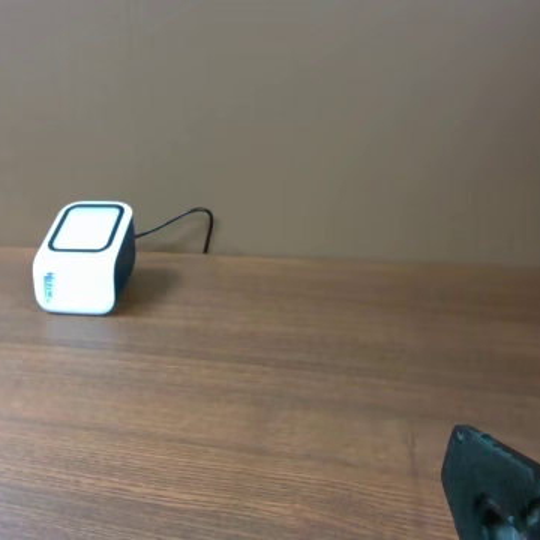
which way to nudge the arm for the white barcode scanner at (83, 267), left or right left
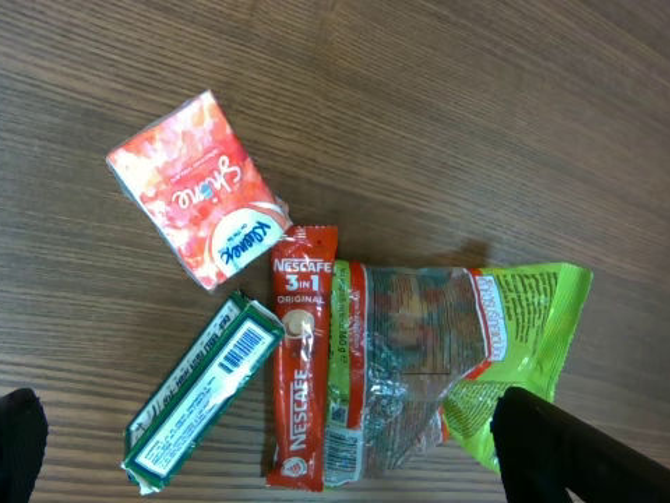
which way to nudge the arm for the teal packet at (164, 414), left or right left
